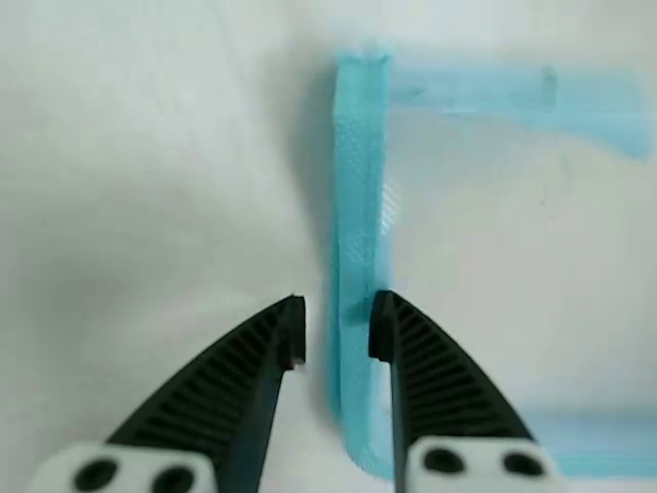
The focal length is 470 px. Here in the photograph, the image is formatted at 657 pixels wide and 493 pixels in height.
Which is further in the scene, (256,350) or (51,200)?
(51,200)

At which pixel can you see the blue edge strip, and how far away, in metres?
[360, 205], 0.144 metres

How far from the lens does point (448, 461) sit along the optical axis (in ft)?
0.25

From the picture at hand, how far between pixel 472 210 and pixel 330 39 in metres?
0.07

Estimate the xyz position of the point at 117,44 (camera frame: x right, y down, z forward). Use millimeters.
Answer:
(-57, -55, 133)

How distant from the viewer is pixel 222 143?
5.77 inches

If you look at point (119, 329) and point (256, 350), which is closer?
point (256, 350)

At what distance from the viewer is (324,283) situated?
169 millimetres

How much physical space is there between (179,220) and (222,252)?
0.02m

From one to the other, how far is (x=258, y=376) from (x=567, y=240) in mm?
121

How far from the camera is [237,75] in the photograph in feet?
0.45

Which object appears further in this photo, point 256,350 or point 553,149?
point 553,149

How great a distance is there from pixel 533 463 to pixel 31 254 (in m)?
0.16

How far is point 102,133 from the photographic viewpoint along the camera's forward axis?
144 mm

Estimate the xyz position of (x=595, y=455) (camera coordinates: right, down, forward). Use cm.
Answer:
(12.4, 9.6, 20.8)

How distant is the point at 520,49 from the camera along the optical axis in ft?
0.45

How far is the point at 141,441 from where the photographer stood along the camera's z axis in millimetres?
81

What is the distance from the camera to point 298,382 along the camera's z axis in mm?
184
